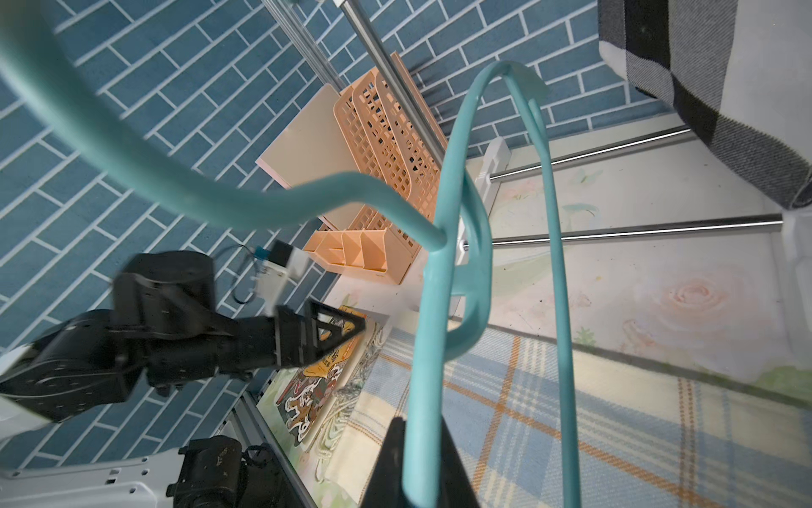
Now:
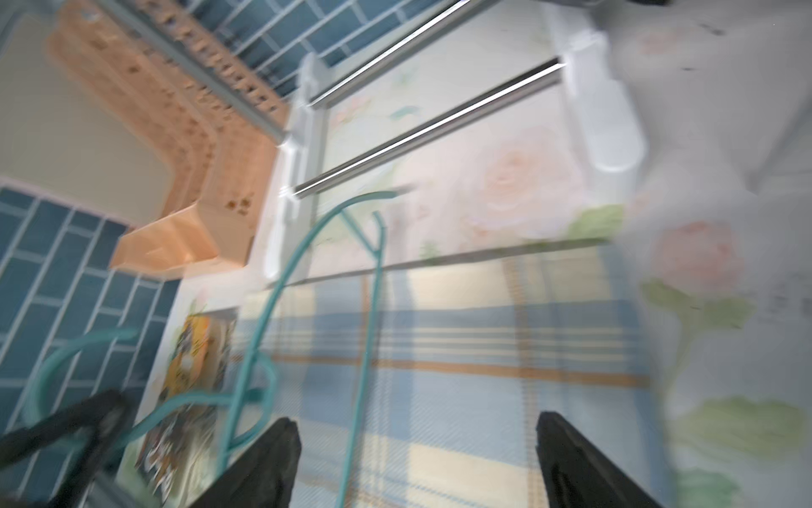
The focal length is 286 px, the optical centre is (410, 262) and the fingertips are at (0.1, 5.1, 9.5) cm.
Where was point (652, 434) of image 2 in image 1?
out of view
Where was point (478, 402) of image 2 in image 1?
[621, 497]
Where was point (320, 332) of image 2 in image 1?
[463, 367]
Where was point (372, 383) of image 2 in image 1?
[508, 430]
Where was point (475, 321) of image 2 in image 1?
[633, 422]
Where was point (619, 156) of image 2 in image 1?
out of view
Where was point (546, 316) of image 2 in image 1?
[719, 450]
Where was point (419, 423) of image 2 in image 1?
[552, 487]
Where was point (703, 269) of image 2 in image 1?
out of view
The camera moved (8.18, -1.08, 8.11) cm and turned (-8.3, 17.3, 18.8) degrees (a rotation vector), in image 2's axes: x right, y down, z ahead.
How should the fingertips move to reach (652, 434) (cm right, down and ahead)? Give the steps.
Match in image 1: out of view, so can't triangulate
Depth by eye: about 16.4 cm
Right of the camera: about 13.9 cm
Down from the camera: about 9.2 cm
Offset = (right, down, depth) - fingertips = (13.9, 9.2, 16.4) - (0.1, 5.1, 9.5) = (13.8, 4.1, 6.9) cm
Between the fingers? no
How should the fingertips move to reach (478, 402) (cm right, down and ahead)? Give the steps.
Match in image 1: (621, 497)
Lens distortion: small
With the camera's turn undone = (621, 497) rotated by (8.3, -17.3, -18.8) degrees = (541, 357)
Disparity in x = 541 - 478 = 63 px
Pixels from centre = 541 - 410 = 131 px
Depth = (focal length * move right - pixels from centre * move ahead) / disparity = (286 * 8.18 - 131 * 8.11) / 63 = (2339.48 - 1062.41) / 63 = 1277.07 / 63 = 20.3 cm
Right of the camera: about 4.8 cm
Down from the camera: about 9.2 cm
Offset = (right, down, depth) - fingertips = (4.8, 9.2, 20.3) - (0.1, 5.1, 9.5) = (4.7, 4.1, 10.8) cm
Between the fingers? no
